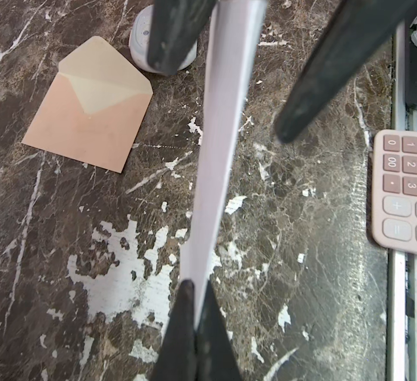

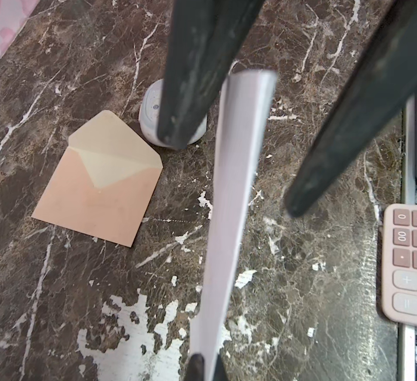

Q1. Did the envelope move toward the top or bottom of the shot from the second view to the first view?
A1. Top

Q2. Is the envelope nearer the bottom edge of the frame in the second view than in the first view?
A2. Yes

